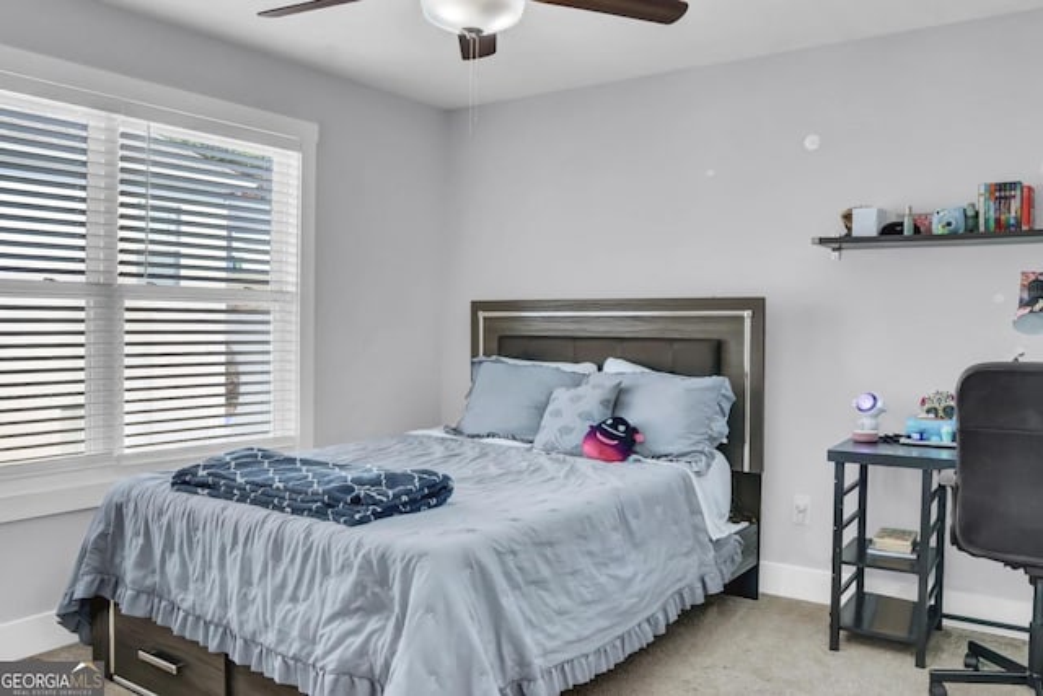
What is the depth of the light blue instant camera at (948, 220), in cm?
327.0
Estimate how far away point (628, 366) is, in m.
4.000
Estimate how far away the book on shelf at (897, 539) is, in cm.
322.4
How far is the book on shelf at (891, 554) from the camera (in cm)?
319.1
